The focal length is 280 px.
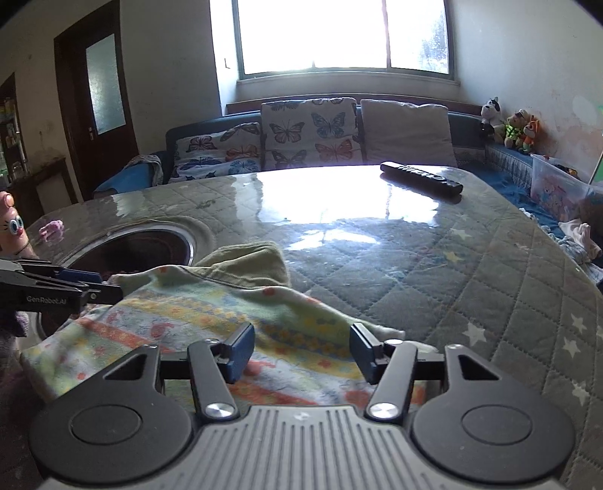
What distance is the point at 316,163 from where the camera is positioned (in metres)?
1.618

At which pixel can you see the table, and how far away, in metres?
(433,271), 0.249 metres

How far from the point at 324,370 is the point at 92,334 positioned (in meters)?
0.194

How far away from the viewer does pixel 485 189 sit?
1.384ft

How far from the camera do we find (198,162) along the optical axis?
1609mm

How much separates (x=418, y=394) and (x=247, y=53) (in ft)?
9.365

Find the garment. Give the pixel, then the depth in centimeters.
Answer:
[211, 313], 19.0 centimeters

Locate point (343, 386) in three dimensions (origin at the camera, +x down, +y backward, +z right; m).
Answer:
(0.070, -0.145, 0.024)

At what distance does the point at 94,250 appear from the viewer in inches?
14.11

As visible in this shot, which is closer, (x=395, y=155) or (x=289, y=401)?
(x=289, y=401)

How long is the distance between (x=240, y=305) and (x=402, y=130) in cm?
171.7

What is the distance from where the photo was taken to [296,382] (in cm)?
14.8

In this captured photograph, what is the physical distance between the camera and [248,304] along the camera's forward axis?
200 millimetres

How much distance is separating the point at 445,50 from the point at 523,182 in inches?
69.25

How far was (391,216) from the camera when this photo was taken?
0.349 m

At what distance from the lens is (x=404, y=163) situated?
1570mm

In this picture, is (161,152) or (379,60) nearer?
(161,152)

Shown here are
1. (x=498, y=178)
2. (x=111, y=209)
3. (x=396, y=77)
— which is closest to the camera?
(x=111, y=209)

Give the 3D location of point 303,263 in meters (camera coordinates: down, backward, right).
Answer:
(0.001, -0.274, 0.002)
